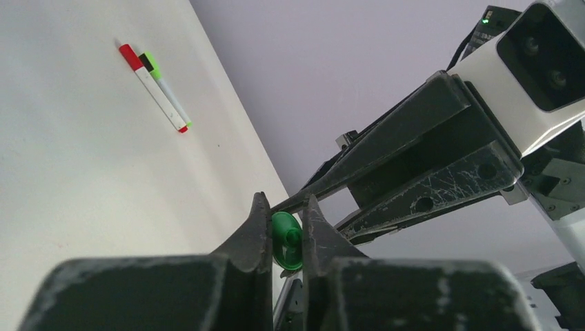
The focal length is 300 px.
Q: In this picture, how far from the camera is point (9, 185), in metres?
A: 0.205 m.
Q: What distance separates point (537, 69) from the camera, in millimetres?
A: Close to 132 mm.
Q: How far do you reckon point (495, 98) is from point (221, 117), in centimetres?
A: It's about 43.7 cm.
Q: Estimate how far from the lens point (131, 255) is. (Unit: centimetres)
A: 26.6 cm, roughly.
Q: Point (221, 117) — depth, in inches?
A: Approximately 20.3 in.
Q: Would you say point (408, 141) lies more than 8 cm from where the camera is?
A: yes
